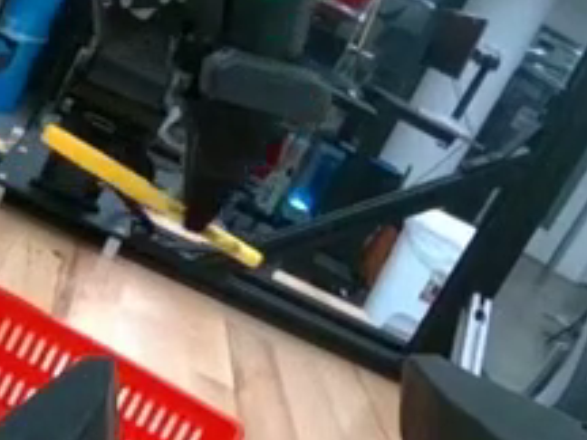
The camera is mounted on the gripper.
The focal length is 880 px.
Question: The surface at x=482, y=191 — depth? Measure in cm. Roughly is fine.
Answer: 79

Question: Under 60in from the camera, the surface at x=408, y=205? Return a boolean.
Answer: true

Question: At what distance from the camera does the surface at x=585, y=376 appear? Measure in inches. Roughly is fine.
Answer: 71

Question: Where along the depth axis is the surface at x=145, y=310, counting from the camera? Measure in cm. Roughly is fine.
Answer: 67

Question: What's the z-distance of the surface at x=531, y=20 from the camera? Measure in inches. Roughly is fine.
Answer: 185

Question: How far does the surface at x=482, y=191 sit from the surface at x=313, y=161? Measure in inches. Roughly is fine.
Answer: 139

